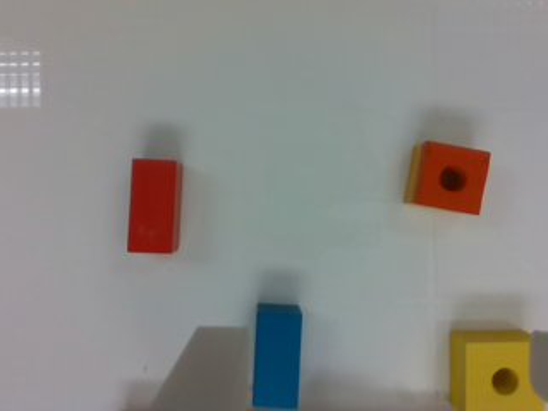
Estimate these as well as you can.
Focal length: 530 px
distance from the blue block at <279, 355> to the orange holed block at <447, 177>? [centimetres] Answer: 15.7
Along the viewing direction, how far away is the orange holed block at <447, 177>? [centimetres] Answer: 34.5
What's the camera's distance to the red block at <155, 205>? [centimetres] Answer: 33.4
Looking at this photo, what's the depth of the blue block at <279, 355>? [centimetres] Answer: 33.4
In the actual world, the red block at <155, 205> is how far from point <210, 98>? [centimetres] Answer: 8.3
Where along the depth axis is point <282, 332>, counting from the camera? [centimetres] Answer: 33.4
Please tell me the depth of point <21, 241> as seen from the camera. [centimetres] Answer: 36.2
What's the z-distance of point <140, 396> from the camera? [centimetres] Answer: 36.4
